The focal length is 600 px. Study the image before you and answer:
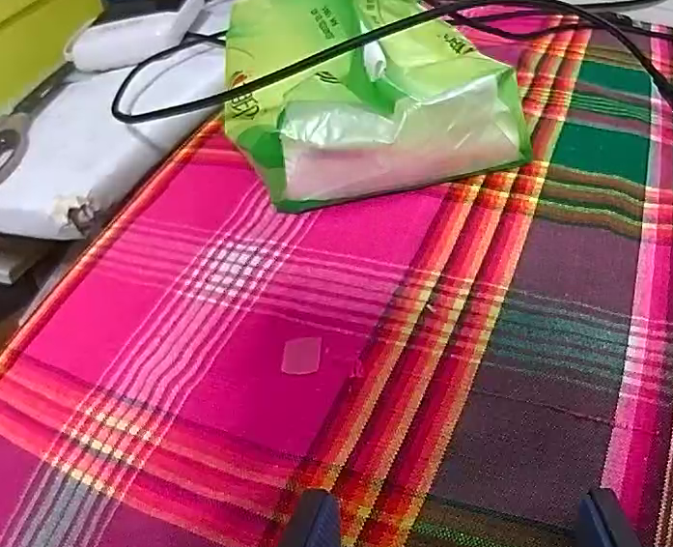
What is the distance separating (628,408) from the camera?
12.9cm

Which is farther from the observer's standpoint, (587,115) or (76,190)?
(76,190)

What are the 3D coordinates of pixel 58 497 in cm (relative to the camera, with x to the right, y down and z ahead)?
(-7.6, 5.5, 13.8)

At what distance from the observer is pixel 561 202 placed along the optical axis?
19.0cm

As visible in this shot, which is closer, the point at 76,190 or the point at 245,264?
the point at 245,264

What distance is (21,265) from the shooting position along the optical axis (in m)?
0.643

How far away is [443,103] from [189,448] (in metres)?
0.123

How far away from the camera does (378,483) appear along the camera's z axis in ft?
0.418

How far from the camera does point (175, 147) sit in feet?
0.897

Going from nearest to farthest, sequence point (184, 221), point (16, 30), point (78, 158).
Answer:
point (184, 221)
point (78, 158)
point (16, 30)

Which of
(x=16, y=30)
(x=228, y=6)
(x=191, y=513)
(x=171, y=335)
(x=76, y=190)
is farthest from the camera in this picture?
(x=228, y=6)

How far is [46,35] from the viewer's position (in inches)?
14.34

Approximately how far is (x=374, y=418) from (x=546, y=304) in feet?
0.194

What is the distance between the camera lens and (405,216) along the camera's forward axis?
0.194 m

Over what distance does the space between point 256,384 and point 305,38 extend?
148 mm

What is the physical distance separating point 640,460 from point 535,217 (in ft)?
0.298

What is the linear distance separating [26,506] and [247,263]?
10.0 centimetres

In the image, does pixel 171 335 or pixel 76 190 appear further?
pixel 76 190

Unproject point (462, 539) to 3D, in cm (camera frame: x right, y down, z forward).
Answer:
(2.5, 5.6, 11.4)

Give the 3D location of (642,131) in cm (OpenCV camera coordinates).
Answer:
(12.3, -6.2, 21.9)

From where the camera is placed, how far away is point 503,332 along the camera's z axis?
0.501 feet

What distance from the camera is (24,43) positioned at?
1.149 ft

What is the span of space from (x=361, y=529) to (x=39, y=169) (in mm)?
255
